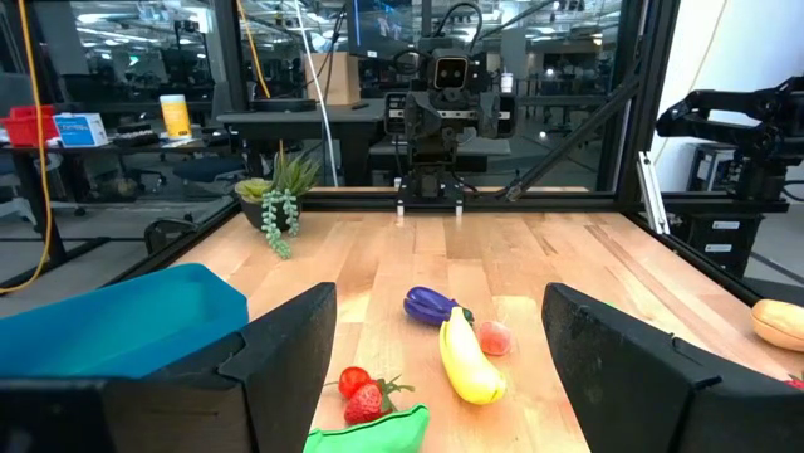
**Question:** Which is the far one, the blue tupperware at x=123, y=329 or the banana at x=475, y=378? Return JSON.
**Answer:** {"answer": "blue tupperware"}

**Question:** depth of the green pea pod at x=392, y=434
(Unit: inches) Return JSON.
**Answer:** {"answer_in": 10}

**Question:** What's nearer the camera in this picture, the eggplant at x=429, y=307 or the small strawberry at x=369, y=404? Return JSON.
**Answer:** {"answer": "small strawberry"}

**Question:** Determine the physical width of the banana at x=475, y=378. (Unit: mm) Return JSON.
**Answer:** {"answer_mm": 31}

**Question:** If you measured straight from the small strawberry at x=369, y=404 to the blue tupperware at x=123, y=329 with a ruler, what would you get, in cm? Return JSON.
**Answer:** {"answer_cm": 26}

